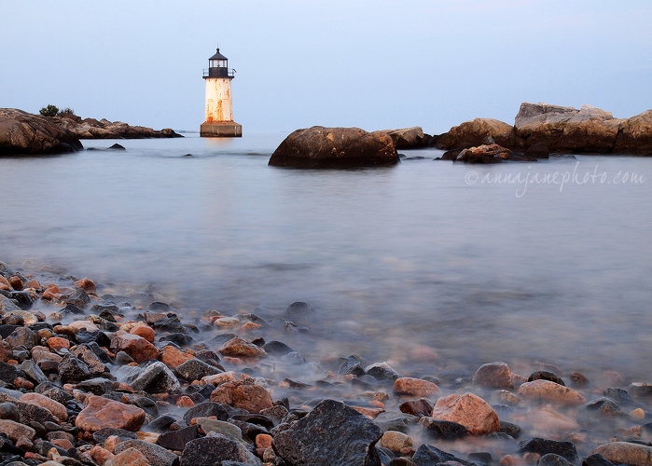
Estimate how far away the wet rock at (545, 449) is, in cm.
225.2
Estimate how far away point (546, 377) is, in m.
2.965
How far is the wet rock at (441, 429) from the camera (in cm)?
238.7
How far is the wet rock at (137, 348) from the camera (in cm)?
317.2
